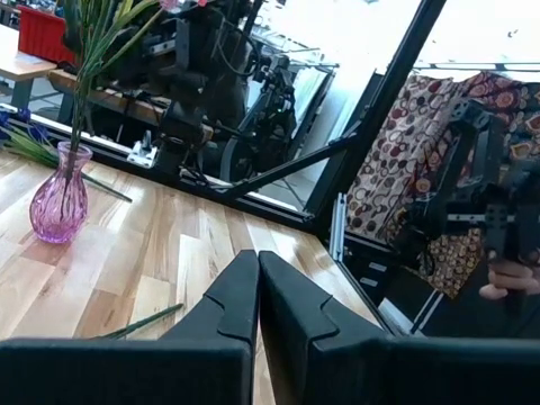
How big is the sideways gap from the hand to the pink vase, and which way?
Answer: 19.8cm left
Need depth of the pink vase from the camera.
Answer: 40.4cm
